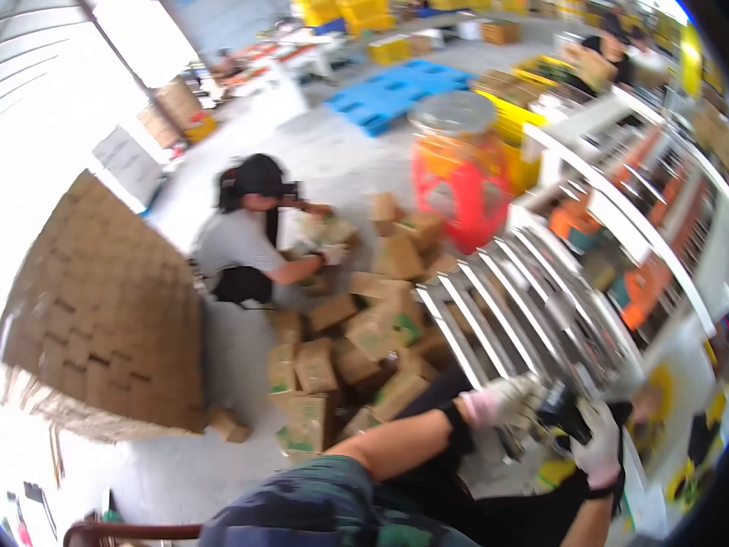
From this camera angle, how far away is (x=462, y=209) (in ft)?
3.429

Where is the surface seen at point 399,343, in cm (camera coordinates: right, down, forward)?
(10.5, 20.9, 81.0)

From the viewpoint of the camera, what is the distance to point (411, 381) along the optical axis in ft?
2.241

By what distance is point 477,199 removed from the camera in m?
1.055

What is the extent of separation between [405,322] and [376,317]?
0.085 metres

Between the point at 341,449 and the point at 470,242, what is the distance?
1.041 m

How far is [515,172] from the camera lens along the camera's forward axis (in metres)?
1.266

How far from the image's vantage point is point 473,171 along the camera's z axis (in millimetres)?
921

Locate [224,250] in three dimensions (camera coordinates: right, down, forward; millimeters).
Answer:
(-567, -92, 1028)

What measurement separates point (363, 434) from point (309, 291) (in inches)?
39.07

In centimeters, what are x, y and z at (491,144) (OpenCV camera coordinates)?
(48.6, -47.5, 88.5)

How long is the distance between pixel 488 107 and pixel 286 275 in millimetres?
1021

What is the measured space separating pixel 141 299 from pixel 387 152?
1.743 m

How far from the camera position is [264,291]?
1269 millimetres

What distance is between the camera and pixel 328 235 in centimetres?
139.2

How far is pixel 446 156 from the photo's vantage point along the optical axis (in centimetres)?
94.0

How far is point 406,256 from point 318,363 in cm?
50.3

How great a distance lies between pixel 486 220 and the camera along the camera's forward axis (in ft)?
3.773
